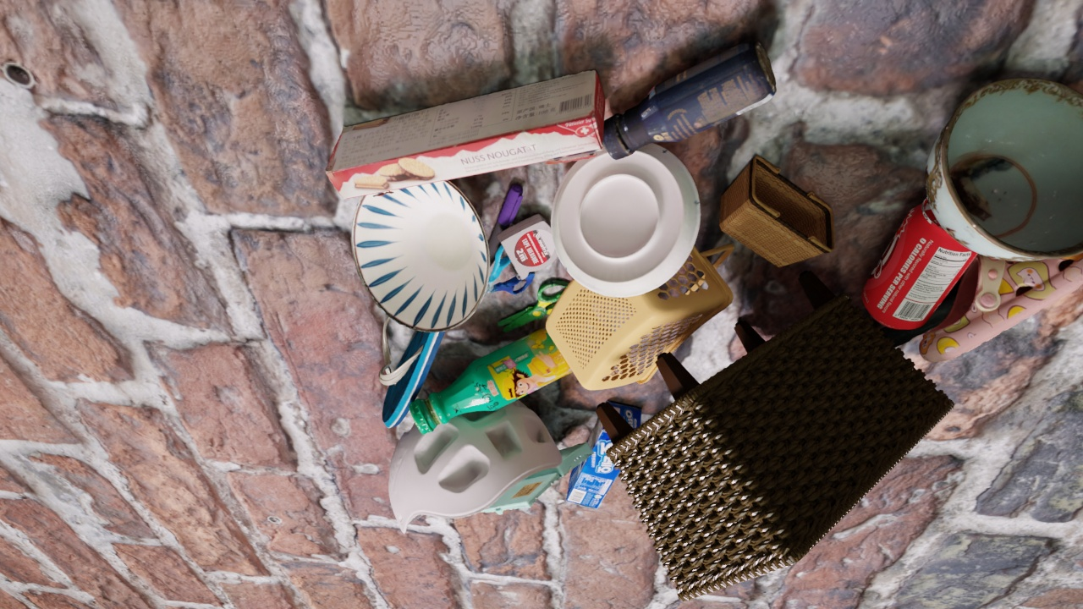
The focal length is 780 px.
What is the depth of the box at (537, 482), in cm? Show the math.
Edge pixels: (501, 513), (586, 442)
True size ~ 16.2 cm
Size in pixels = sqrt((586 - 501)**2 + (513 - 442)**2) = 111 px
Distance from the camera = focal length * true size / size in pixels = 780 * 16.2 / 111 = 113.8 cm
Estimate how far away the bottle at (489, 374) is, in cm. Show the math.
Edge pixels: (413, 420), (558, 350)
True size ~ 20.1 cm
Size in pixels = sqrt((558 - 413)**2 + (420 - 350)**2) = 161 px
Distance from the camera = focal length * true size / size in pixels = 780 * 20.1 / 161 = 97.4 cm
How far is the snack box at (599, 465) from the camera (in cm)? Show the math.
Edge pixels: (631, 405), (578, 504)
True size ~ 17.1 cm
Size in pixels = sqrt((631 - 578)**2 + (504 - 405)**2) = 112 px
Distance from the camera = focal length * true size / size in pixels = 780 * 17.1 / 112 = 119.1 cm
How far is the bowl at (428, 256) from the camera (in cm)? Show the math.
Edge pixels: (423, 183), (423, 331)
True size ~ 16.0 cm
Size in pixels = 331 - 183 = 148 px
Distance from the camera = focal length * true size / size in pixels = 780 * 16.0 / 148 = 84.3 cm
